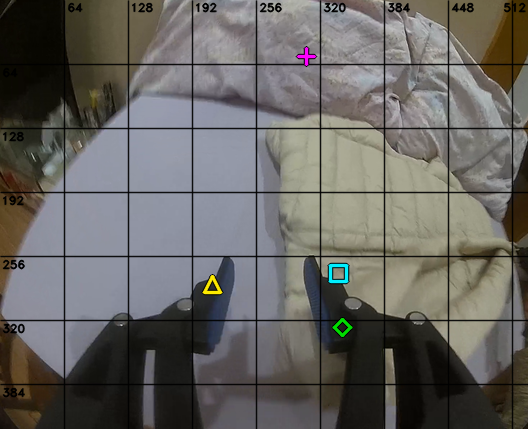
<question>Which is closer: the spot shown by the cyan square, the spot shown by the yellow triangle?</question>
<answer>The spot shown by the yellow triangle.</answer>
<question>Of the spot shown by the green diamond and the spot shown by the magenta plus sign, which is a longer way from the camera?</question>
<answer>The spot shown by the magenta plus sign.</answer>
